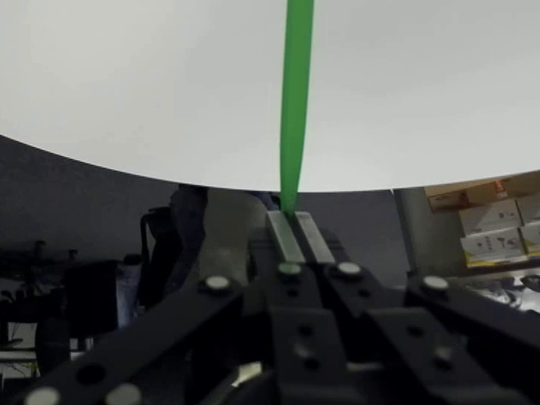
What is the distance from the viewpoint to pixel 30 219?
2.84 metres

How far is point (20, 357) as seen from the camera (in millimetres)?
3462

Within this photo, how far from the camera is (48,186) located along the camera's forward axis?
95.27 inches

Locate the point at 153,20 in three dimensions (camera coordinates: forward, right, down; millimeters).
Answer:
(366, -87, -137)

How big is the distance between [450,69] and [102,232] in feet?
10.00

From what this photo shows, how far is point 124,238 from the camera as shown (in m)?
3.45

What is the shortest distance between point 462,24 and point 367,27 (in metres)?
0.08

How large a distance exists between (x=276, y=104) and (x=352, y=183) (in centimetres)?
27.6

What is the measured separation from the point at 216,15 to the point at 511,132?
426mm

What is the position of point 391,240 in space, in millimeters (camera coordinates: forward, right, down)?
(3501, 776, 244)

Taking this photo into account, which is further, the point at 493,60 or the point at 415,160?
the point at 415,160

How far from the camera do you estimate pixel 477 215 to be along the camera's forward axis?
6.569 ft

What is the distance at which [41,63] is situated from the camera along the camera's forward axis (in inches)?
15.43

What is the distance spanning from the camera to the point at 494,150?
69.7 cm

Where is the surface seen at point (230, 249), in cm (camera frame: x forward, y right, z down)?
(142.6, -11.4, 13.2)

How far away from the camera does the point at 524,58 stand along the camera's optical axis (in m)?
0.49

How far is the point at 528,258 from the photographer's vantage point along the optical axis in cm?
191.9

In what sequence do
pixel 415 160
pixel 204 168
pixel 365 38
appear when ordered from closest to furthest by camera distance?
pixel 365 38 < pixel 204 168 < pixel 415 160

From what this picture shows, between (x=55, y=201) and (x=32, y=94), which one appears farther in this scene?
(x=55, y=201)

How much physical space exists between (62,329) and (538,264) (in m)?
2.94

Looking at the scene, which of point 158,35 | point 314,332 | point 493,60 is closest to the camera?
point 314,332

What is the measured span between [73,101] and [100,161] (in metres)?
0.14

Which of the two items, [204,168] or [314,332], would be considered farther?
[204,168]
